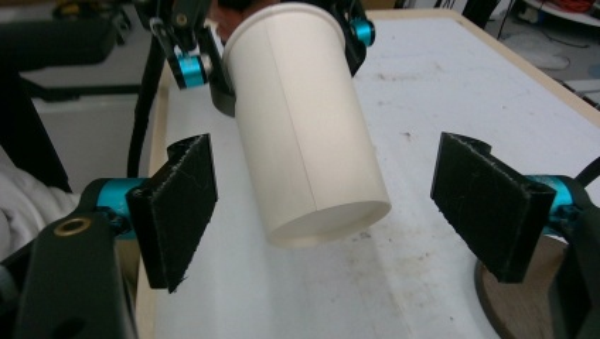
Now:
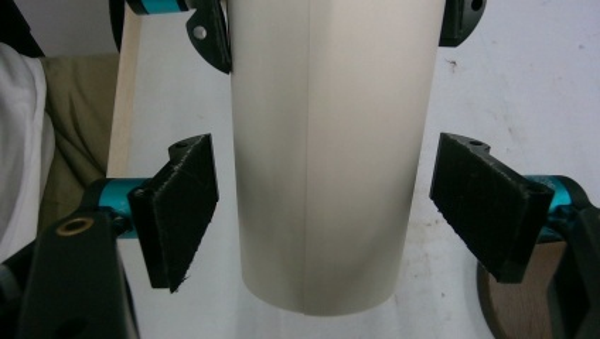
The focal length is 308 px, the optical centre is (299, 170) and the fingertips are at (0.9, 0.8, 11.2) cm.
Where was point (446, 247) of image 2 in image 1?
[442, 275]
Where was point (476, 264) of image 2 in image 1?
[473, 270]
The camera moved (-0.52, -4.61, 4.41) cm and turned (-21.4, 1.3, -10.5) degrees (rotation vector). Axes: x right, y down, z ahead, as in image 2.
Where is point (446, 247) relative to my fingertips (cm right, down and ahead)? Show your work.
Same point in image 1: (442, 275)
Lens distortion: small
With the camera's turn undone = (442, 275) rotated by (21.4, -1.3, 10.5) degrees = (415, 178)
Shift in y = 178 - 247 = -69 px
Pixels from centre = 178 - 170 = 8 px
Depth = (focal length * move down - pixels from centre * move ahead) / shift = (308 * (-4.61) - 8 * 4.41) / (-69) = (-1419.88 - 35.28) / (-69) = -1455.16 / (-69) = 21.1 cm
Right of the camera = (x - centre x) * depth / focal length = (446 - 299) * 21.1 / 308 = 10.1 cm
Down from the camera = (y - centre y) * depth / focal length = (247 - 170) * 21.1 / 308 = 5.3 cm
From the fingertips = (right, down, depth) - fingertips = (10.1, 5.3, 21.1) - (0.9, 0.8, 11.2) = (9.2, 4.5, 9.9) cm
Would the fingertips close on that exact spot? no
